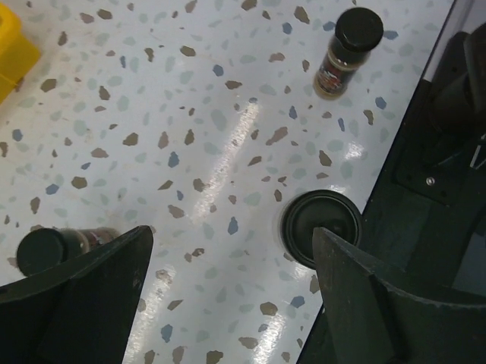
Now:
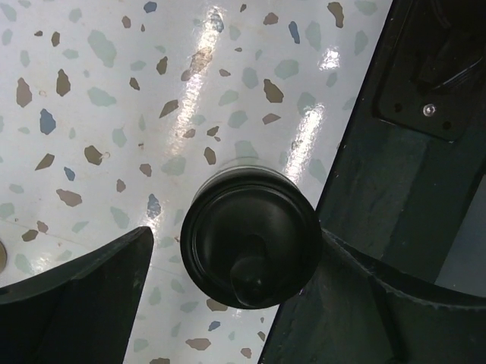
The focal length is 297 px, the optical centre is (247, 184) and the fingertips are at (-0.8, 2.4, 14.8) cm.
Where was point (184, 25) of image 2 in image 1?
[272, 112]
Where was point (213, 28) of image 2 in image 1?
[290, 116]
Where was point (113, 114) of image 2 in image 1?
[217, 161]
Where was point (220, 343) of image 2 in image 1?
[266, 345]
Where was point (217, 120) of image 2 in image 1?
[286, 172]
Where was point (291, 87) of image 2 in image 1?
[337, 157]
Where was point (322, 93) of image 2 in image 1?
[357, 164]
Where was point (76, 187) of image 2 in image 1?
[182, 205]
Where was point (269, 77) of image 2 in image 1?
[323, 149]
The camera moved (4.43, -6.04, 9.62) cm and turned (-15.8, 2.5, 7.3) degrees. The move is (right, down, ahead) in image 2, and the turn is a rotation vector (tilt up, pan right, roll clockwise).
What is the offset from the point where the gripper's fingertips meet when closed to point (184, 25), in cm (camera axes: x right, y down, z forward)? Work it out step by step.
Same point in image 1: (272, 112)
Lens distortion: small
Without the rotation = (272, 112) rotated by (15.8, -2.5, -7.3) degrees = (245, 15)
Disparity in x = 245 - 184 = 61 px
Pixels from centre = 245 - 247 = -2 px
Depth = (focal length · move right - pixels from centre · move ahead) / disparity = (297 · 4.43 - (-2) · 9.62) / 61 = (1315.71 - (-19.24)) / 61 = 1334.95 / 61 = 21.9 cm
Right of the camera ≈ -4.8 cm
Down from the camera ≈ -11.8 cm
From the fingertips = (right, down, depth) - fingertips = (-4.8, -11.8, 21.9) - (-0.8, 2.4, 14.8) = (-4.0, -14.2, 7.1) cm
If I closed now, would that point be between the fingertips? no
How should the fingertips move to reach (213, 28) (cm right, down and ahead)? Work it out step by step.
Same point in image 1: (290, 116)
Lens distortion: small
Without the rotation = (290, 116) rotated by (15.8, -2.5, -7.3) degrees = (265, 17)
Disparity in x = 265 - 213 = 52 px
Pixels from centre = 265 - 247 = 18 px
Depth = (focal length · move right - pixels from centre · move ahead) / disparity = (297 · 4.43 - 18 · 9.62) / 52 = (1315.71 - 173.16) / 52 = 1142.55 / 52 = 22.0 cm
Right of the camera = (x - centre x) · depth / focal length = (213 - 247) · 22.0 / 297 = -2.5 cm
Down from the camera = (y - centre y) · depth / focal length = (28 - 184) · 22.0 / 297 = -11.6 cm
From the fingertips = (right, down, depth) - fingertips = (-2.5, -11.6, 22.0) - (-0.8, 2.4, 14.8) = (-1.7, -14.0, 7.2) cm
If I closed now, would that point be between the fingertips? no
